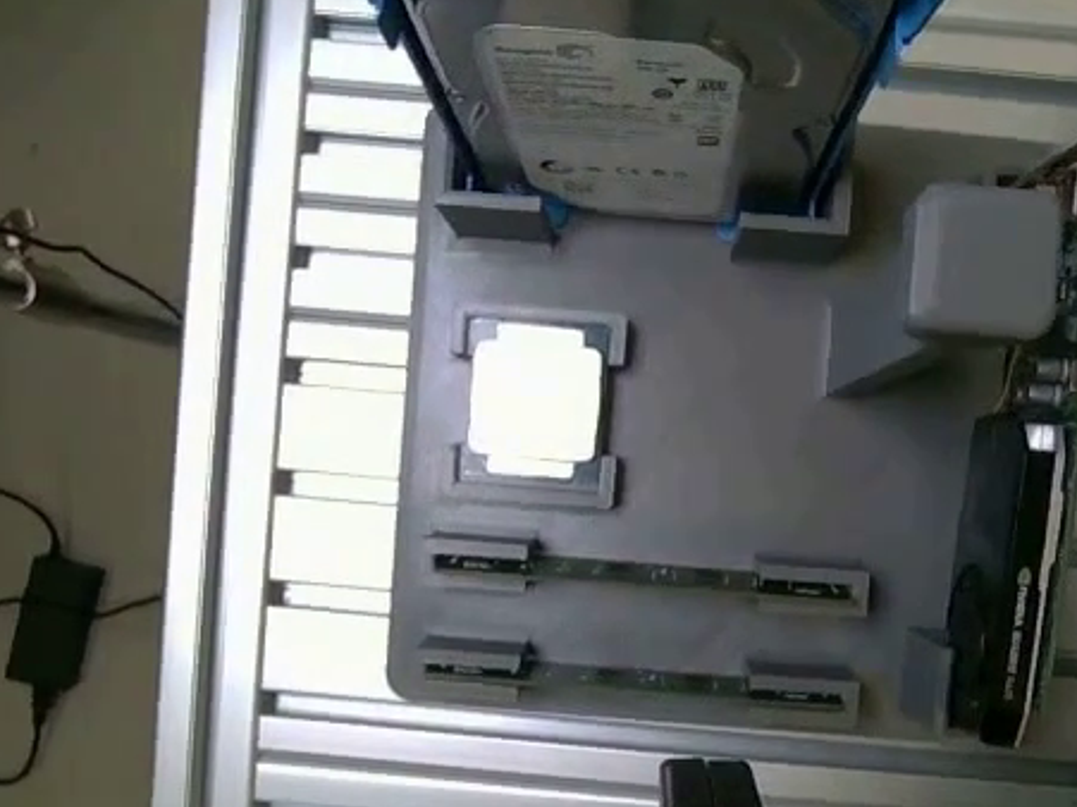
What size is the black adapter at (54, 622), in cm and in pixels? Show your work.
Physical span ≈ 18.7 cm
Edge pixels: (36, 695), (70, 560)
Span in the image = sqrt((70 - 36)^2 + (695 - 560)^2) = 139 px
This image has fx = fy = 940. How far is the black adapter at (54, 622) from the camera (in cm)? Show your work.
Depth = focal length * physical span / span in the image = 940 * 18.7 / 139 = 126.5 cm
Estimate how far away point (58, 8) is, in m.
1.233
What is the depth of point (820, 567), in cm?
31.9
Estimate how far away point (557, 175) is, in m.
0.280
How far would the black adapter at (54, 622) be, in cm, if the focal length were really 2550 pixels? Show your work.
Depth = focal length * physical span / span in the image = 2550 * 18.7 / 139 = 343.1 cm
